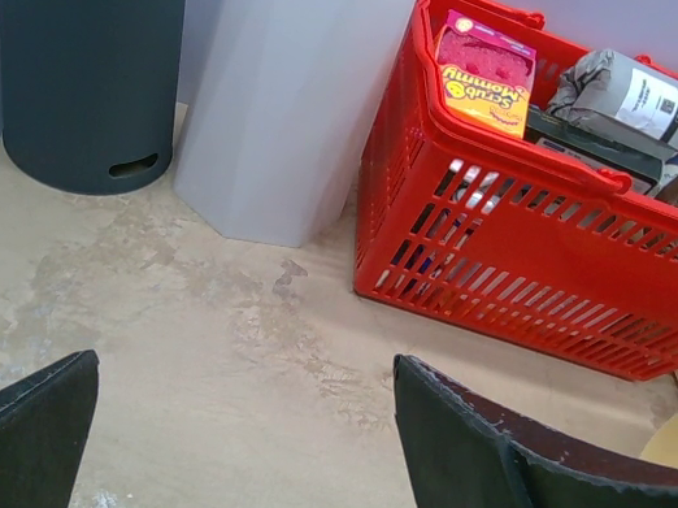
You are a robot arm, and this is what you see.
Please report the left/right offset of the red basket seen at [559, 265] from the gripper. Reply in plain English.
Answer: 27.5 centimeters right, more or less.
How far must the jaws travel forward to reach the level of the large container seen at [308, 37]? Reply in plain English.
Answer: Still 34.3 centimeters.
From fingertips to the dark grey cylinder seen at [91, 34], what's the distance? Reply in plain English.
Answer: The fingertips are 39.0 centimeters from the dark grey cylinder seen at [91, 34].
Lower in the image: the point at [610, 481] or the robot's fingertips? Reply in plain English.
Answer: In the image, the point at [610, 481] appears lower than the robot's fingertips.
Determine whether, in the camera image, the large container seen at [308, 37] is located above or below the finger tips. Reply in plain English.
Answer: The large container seen at [308, 37] appears above the finger tips in the camera image.
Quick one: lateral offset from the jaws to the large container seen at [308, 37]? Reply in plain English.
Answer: 4.0 centimeters right, more or less.
